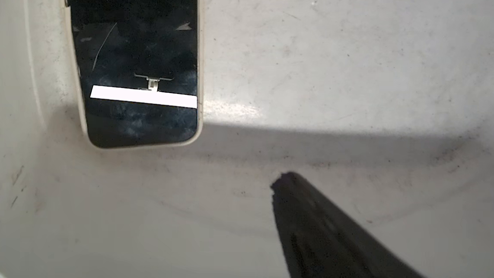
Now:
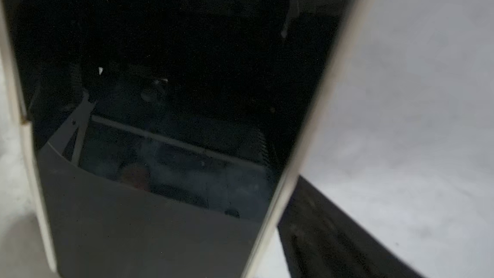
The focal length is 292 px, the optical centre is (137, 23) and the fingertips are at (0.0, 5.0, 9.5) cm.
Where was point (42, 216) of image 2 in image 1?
[77, 81]
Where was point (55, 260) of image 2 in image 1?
[85, 123]
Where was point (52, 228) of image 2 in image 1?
[82, 92]
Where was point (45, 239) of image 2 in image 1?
[79, 103]
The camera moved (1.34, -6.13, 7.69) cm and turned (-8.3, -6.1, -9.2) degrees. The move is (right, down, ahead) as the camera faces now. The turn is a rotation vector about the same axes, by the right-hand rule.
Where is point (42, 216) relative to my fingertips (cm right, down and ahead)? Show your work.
Match in image 1: (77, 81)
Lens distortion: small
Corrected for the turn = (77, 81) rotated by (8.3, 6.1, 9.2) degrees = (105, 30)
Parallax in y = 30 - 216 = -186 px
Pixels from centre = 30 - 23 = 7 px
Depth = (focal length * move down - pixels from centre * move ahead) / parallax = (292 * (-6.13) - 7 * 7.69) / (-186) = (-1789.96 - 53.83) / (-186) = -1843.79 / (-186) = 9.9 cm
Right of the camera ≈ -3.2 cm
Down from the camera ≈ 6.2 cm
From the fingertips = (right, down, depth) - fingertips = (-3.2, 6.2, 9.9) - (0.0, 5.0, 9.5) = (-3.2, 1.2, 0.4) cm
If I closed now, would that point be between the fingertips? maybe
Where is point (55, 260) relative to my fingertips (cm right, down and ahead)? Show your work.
Match in image 1: (85, 123)
Lens distortion: small
Corrected for the turn = (85, 123) rotated by (8.3, 6.1, 9.2) degrees = (107, 70)
Parallax in y = 70 - 260 = -190 px
Pixels from centre = 70 - 23 = 47 px
Depth = (focal length * move down - pixels from centre * move ahead) / parallax = (292 * (-6.13) - 47 * 7.69) / (-190) = (-1789.96 - 361.43) / (-190) = -2151.39 / (-190) = 11.3 cm
Right of the camera ≈ -3.2 cm
Down from the camera ≈ 8.6 cm
From the fingertips = (right, down, depth) - fingertips = (-3.2, 8.6, 11.3) - (0.0, 5.0, 9.5) = (-3.2, 3.6, 1.8) cm
If I closed now, would that point be between the fingertips? no
